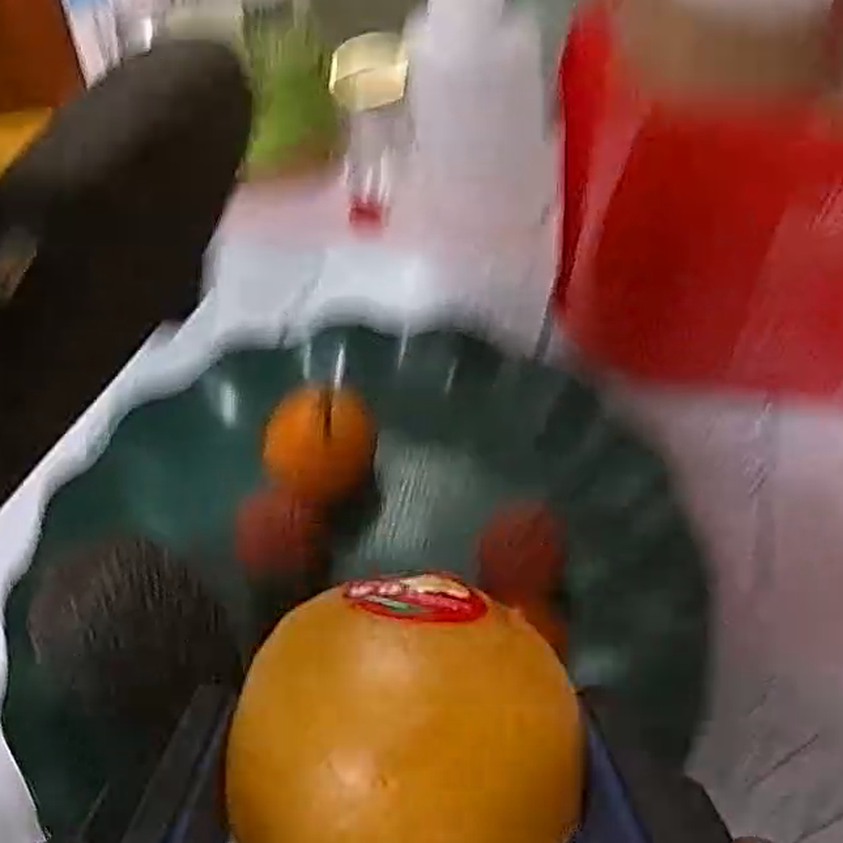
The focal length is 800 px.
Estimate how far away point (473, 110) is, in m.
0.31
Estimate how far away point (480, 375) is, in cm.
29.3
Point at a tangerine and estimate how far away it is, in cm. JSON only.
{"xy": [319, 442], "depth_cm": 26.7}
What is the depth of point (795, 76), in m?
0.17
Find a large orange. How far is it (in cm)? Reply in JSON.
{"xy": [408, 775], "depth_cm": 9.2}
